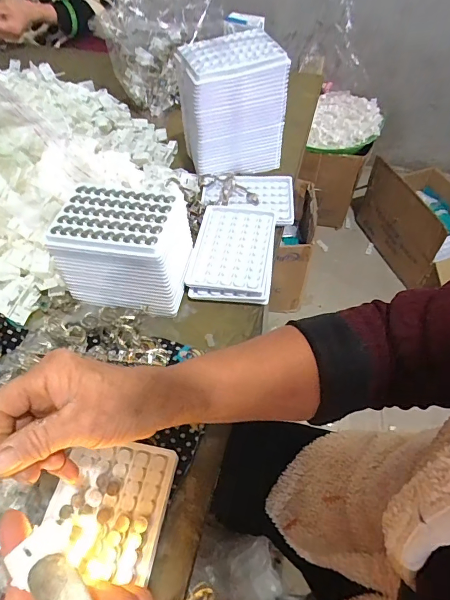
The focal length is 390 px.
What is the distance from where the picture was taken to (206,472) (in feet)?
1.175

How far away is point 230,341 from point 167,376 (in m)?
0.174

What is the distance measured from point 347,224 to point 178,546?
135.3 cm

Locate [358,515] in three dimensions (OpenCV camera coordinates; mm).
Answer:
(137, 223, 402)

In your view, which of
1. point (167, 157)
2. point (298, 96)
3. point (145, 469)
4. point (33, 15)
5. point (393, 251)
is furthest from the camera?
point (393, 251)

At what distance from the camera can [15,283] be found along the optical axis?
459 mm

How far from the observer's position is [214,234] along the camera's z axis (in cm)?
50.4

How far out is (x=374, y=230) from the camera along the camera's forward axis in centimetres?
137.1

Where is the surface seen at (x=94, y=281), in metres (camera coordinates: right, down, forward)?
(-0.147, -0.021, 0.437)

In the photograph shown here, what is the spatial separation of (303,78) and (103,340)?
59.4 centimetres

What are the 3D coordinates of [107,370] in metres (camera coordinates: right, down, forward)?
(-0.077, 0.046, 0.255)

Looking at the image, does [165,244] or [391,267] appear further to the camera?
[391,267]

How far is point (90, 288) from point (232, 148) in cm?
28.8

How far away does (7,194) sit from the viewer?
1.563ft

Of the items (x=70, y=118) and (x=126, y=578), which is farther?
(x=70, y=118)

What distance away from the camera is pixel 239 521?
0.827 m

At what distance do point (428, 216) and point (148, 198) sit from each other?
1.087 m

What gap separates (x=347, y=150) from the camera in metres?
1.258

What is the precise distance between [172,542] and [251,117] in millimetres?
502

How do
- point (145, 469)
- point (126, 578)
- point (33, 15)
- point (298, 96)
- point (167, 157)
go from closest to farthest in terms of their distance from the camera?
point (126, 578) → point (145, 469) → point (167, 157) → point (298, 96) → point (33, 15)

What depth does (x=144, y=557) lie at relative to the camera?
30.6cm

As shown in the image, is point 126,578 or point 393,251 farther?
point 393,251

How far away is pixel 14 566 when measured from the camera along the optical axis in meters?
0.193
